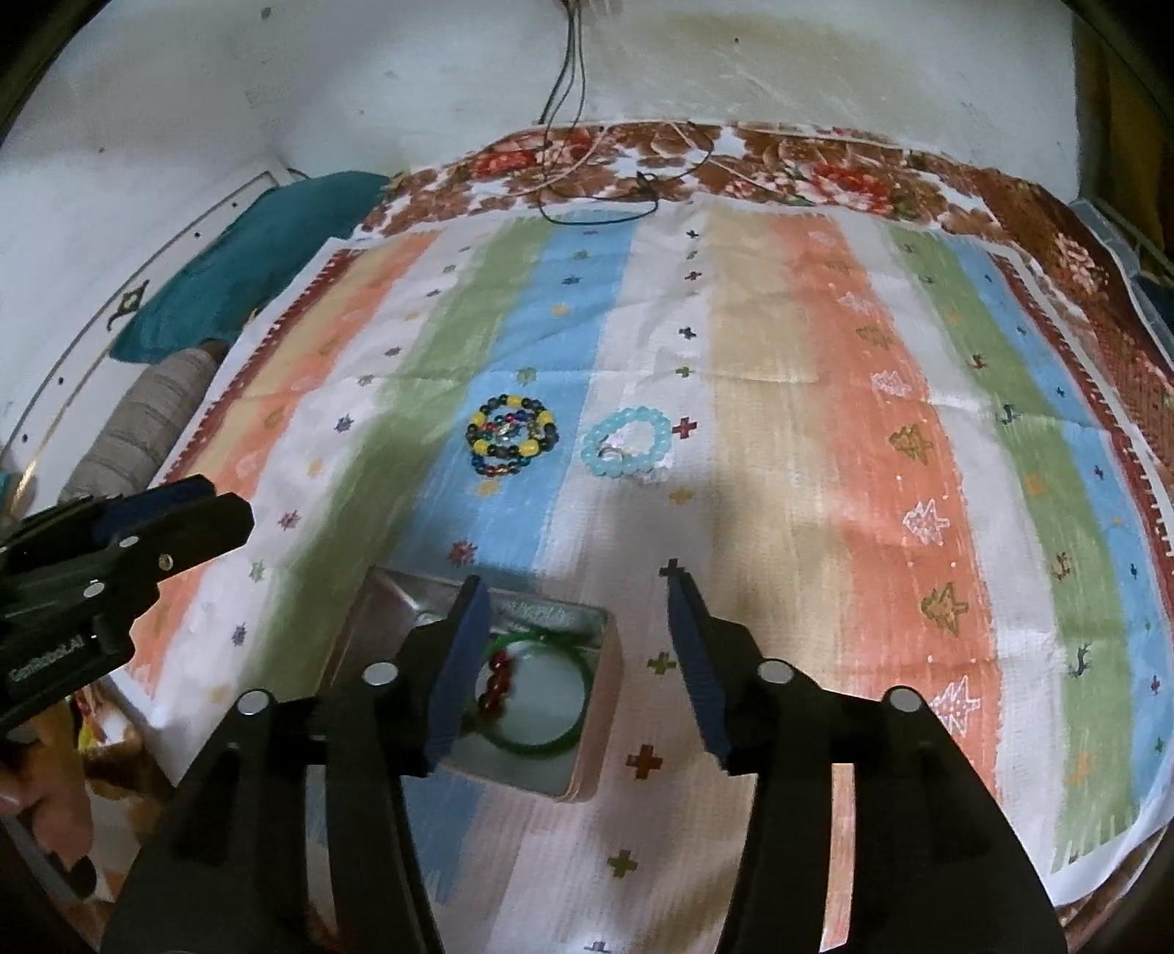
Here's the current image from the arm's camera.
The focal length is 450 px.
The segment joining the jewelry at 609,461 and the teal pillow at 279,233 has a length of 87.2 cm.
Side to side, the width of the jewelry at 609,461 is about 6.7 cm.
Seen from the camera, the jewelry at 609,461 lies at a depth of 32.9 cm.
